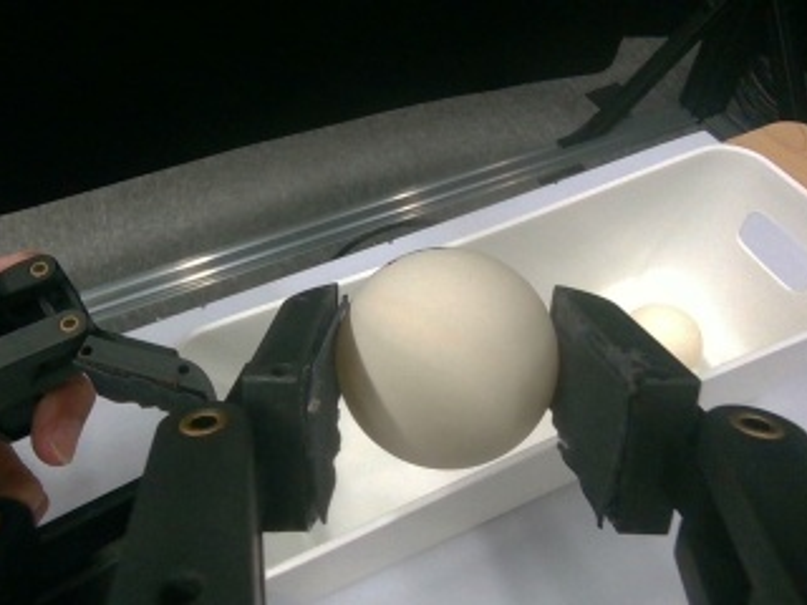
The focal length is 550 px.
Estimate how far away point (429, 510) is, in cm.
18.3
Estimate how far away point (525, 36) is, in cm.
120.4
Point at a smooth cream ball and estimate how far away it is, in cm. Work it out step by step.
Position in the image: (664, 321)
Edge pixels: (648, 306), (699, 351)
Apparent size = sqrt((699 - 648)^2 + (351 - 306)^2) = 68 px
Real size: about 3.1 cm
Depth = focal length * real size / apparent size = 550 * 3.1 / 68 = 25.1 cm
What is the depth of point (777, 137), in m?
0.423
